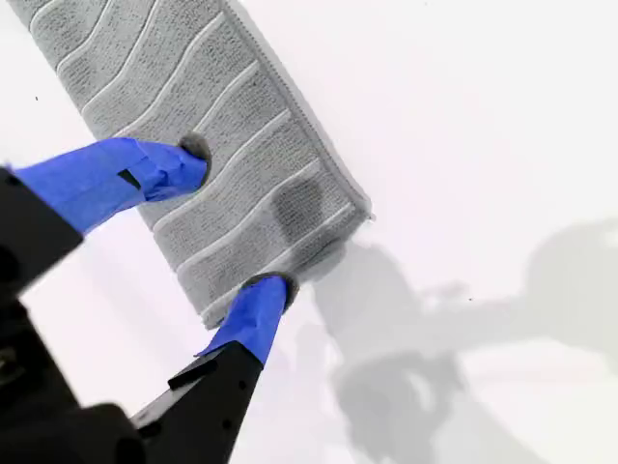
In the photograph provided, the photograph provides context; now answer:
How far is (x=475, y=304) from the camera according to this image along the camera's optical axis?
186mm

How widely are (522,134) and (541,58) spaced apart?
0.026 meters

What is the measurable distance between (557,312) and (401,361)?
71 mm

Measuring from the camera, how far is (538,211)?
0.546 feet

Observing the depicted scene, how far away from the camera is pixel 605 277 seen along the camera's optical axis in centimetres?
16.4

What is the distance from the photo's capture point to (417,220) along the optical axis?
186 mm

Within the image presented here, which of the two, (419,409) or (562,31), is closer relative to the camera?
(562,31)

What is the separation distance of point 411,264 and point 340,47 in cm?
9.6

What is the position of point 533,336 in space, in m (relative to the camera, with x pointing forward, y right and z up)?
(0.180, 0.091, -0.043)

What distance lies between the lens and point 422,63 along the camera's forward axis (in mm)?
169

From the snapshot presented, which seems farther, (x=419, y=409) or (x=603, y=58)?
(x=419, y=409)

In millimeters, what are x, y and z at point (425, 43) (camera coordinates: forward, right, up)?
(166, 43, 71)

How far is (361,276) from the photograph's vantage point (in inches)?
8.01

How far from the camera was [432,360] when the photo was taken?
0.200m

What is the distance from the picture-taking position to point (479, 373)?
0.633ft

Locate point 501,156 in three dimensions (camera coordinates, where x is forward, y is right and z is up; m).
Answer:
(0.166, 0.072, 0.029)

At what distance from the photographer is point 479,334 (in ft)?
0.619

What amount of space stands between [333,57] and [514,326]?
0.134 meters

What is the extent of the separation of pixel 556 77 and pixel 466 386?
0.431ft

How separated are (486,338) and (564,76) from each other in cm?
10.7
